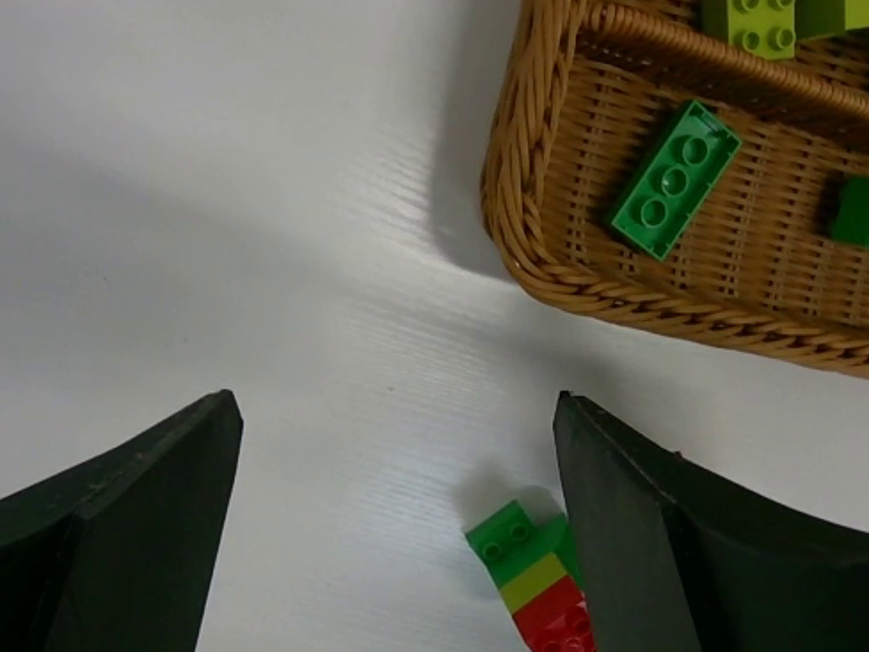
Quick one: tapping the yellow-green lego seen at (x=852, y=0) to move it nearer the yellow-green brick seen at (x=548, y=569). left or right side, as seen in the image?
Right
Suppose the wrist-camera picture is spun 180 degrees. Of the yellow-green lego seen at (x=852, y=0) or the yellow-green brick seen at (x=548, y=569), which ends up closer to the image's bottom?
The yellow-green lego
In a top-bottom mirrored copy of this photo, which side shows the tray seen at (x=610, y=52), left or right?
Right
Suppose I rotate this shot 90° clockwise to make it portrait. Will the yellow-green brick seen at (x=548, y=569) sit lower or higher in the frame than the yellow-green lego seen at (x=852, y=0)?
Higher
